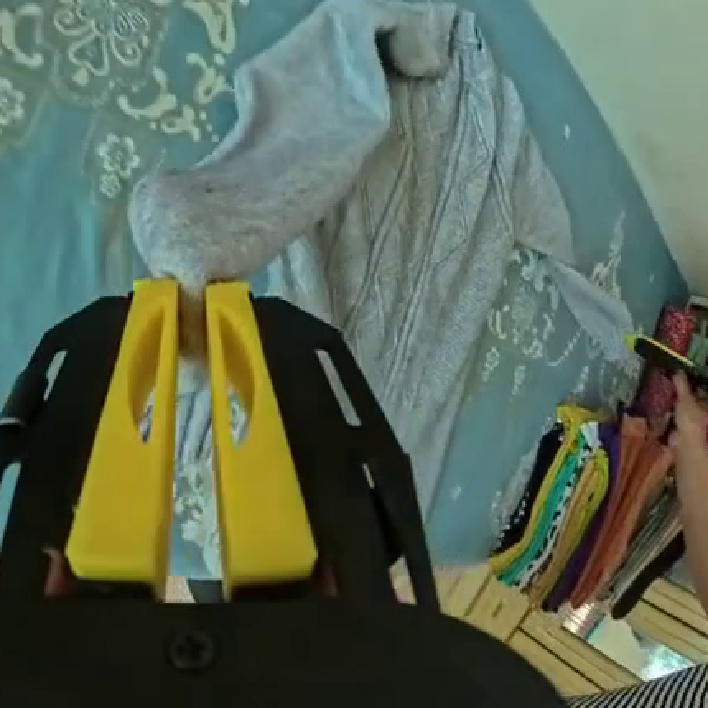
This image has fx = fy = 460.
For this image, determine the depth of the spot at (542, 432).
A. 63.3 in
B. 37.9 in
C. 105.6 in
B. 37.9 in
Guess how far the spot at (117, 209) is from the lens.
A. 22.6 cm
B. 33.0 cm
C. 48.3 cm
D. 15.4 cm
B. 33.0 cm
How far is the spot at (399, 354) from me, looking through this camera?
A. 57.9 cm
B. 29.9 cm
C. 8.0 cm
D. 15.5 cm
A. 57.9 cm
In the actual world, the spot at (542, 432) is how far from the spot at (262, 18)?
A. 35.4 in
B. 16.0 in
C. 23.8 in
A. 35.4 in
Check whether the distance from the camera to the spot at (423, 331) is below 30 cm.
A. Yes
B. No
B. No
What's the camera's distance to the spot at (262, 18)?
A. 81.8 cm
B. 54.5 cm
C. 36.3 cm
C. 36.3 cm
